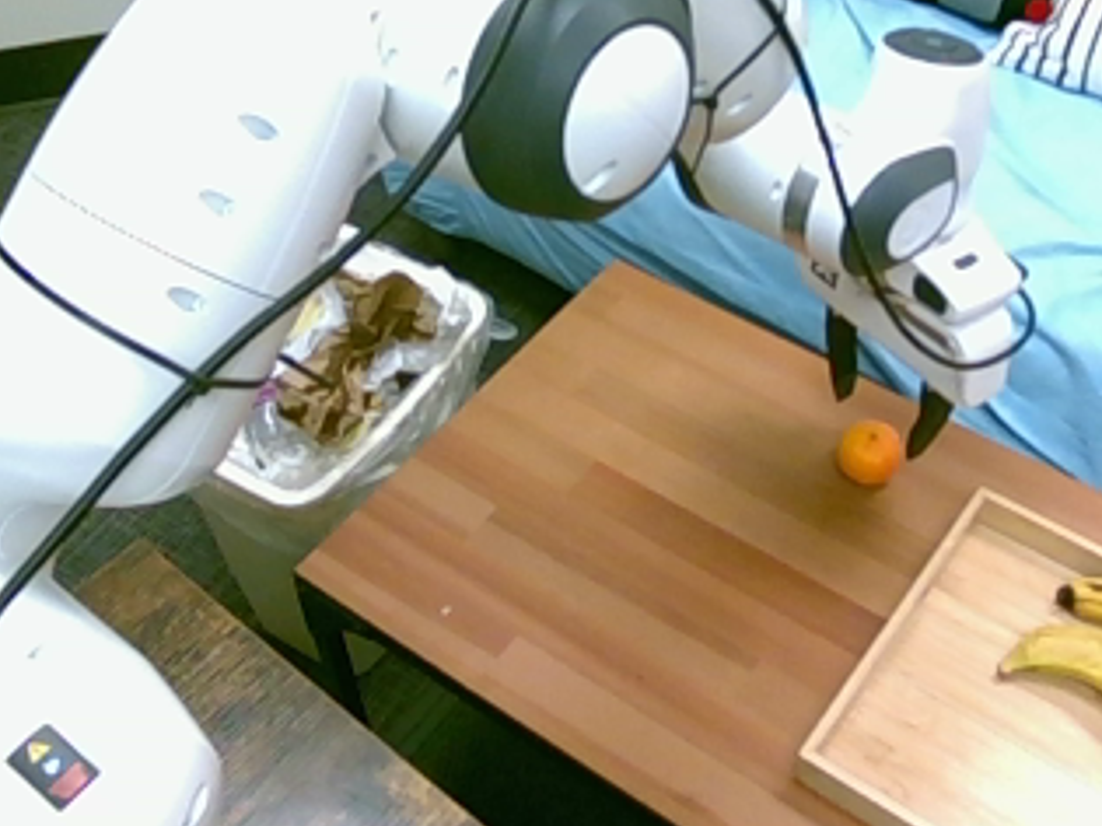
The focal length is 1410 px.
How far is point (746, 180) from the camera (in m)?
0.921
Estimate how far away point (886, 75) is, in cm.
90.9
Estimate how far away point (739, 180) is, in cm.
92.5
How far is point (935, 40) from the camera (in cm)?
92.6
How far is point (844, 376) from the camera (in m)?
1.168
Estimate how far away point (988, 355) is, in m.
0.999
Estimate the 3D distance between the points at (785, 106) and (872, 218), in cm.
19.8
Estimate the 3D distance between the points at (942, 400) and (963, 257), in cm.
13.7
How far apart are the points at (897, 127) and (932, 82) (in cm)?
3.9
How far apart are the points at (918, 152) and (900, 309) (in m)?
0.183
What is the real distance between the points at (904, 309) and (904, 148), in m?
0.188
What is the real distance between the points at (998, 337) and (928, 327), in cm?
5.3
